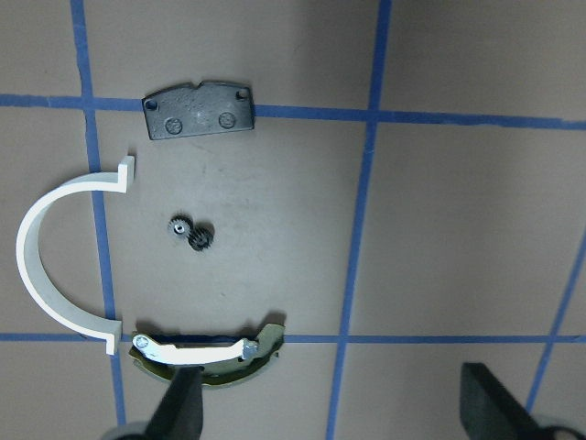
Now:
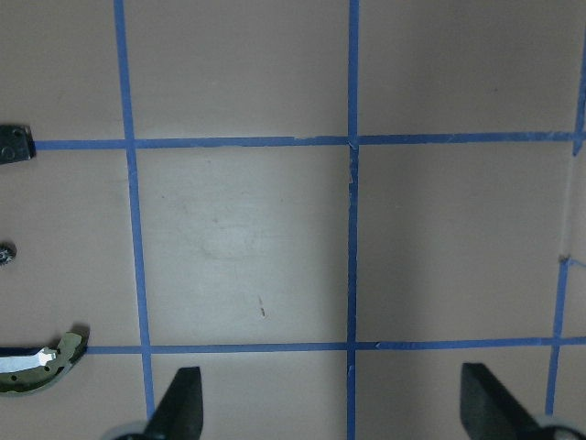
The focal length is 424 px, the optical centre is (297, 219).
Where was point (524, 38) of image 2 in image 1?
out of view
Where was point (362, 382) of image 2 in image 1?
hidden
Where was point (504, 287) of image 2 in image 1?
out of view
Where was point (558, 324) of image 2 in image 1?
out of view
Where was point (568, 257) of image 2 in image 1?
out of view
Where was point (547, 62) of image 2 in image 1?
out of view
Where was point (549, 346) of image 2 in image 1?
out of view
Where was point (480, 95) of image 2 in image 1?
out of view
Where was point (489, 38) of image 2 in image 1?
out of view
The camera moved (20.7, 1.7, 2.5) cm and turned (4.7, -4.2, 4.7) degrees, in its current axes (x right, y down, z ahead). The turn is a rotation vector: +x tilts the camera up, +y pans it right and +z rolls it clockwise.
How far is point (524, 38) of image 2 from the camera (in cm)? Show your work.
Same point in image 1: out of view, so can't triangulate
Depth by eye ≈ 43.5 cm
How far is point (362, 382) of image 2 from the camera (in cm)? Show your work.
Same point in image 1: hidden, so can't triangulate
Depth by eye ≈ 51.0 cm
